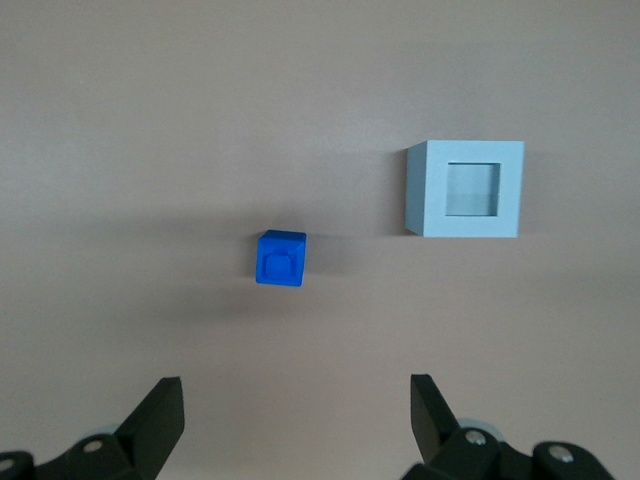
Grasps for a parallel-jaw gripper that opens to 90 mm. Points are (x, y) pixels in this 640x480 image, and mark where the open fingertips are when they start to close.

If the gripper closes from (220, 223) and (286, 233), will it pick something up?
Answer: No

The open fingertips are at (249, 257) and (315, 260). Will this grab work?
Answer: Yes

